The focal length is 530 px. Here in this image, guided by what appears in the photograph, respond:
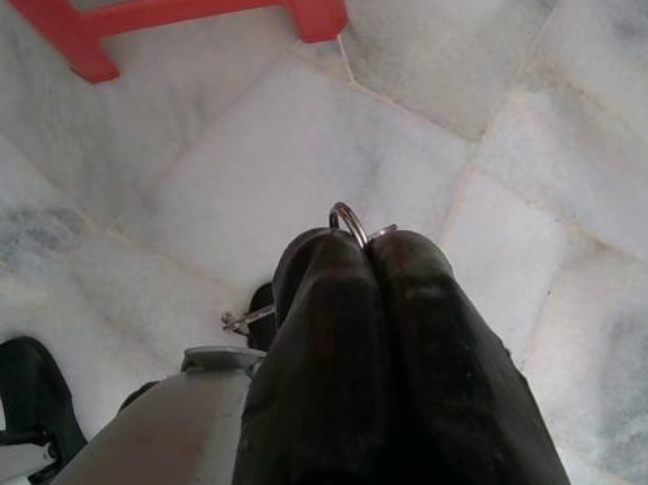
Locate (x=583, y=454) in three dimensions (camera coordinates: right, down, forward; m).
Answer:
(0.313, 0.256, 0.637)

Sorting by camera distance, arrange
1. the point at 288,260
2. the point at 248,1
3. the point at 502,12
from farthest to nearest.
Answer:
1. the point at 502,12
2. the point at 248,1
3. the point at 288,260

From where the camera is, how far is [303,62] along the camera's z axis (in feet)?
2.076

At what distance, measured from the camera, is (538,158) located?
2.065ft

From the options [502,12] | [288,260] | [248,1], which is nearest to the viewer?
[288,260]

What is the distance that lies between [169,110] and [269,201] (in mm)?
165

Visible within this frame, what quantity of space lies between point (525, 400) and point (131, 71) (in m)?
0.671

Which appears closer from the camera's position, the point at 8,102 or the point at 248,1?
the point at 248,1

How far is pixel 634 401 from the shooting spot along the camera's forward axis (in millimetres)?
633

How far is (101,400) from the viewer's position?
65.1 cm

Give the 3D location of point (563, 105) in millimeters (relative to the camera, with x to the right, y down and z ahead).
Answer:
(295, -170, 628)

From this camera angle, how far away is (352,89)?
633 millimetres

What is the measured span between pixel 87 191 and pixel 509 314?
534mm

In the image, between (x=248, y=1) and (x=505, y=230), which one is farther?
(x=505, y=230)

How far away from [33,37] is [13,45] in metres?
0.026

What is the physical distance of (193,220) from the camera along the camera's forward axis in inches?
25.25

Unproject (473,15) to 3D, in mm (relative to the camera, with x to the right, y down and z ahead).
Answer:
(184, -282, 628)

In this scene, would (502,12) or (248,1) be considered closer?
(248,1)

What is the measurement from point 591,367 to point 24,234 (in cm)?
70.7

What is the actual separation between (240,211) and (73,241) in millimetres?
205

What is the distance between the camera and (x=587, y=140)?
0.628m

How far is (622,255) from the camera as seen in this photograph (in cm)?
63.0

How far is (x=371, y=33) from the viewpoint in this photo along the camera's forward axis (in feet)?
2.070
